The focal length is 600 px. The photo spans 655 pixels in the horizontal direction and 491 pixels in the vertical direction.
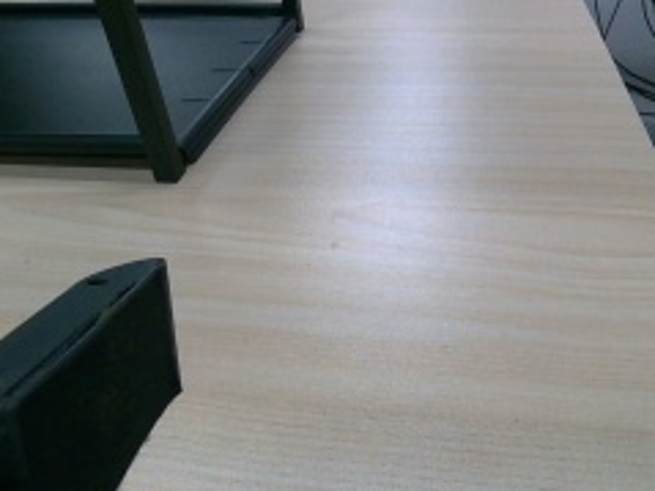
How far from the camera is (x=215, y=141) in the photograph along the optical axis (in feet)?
0.95

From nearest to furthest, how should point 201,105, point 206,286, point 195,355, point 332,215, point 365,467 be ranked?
point 365,467 < point 195,355 < point 206,286 < point 332,215 < point 201,105

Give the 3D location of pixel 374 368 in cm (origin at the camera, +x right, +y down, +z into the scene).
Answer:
(1.4, 3.5, 16.8)

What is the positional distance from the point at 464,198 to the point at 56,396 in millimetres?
188

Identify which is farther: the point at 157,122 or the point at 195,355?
the point at 157,122

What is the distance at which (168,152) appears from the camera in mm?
252

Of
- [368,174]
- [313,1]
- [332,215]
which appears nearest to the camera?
[332,215]

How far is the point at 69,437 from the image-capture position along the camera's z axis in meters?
0.07

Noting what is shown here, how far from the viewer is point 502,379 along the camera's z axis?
16.0 cm

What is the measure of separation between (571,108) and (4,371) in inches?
11.10

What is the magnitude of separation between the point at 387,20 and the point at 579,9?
137mm

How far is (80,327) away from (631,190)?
0.21 meters

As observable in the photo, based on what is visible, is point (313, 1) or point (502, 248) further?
point (313, 1)

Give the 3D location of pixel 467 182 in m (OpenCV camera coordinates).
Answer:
(0.058, -0.026, 0.240)

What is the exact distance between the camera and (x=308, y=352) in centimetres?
17.6

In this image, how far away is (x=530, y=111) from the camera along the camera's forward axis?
0.29 meters

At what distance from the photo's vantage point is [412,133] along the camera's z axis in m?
0.28

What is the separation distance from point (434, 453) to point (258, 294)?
80 mm

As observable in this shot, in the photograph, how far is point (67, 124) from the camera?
0.30 meters

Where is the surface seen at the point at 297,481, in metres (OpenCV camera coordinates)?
(-0.007, 0.056, 0.144)

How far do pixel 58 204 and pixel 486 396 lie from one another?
0.626 ft

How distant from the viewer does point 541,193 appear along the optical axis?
0.23 metres
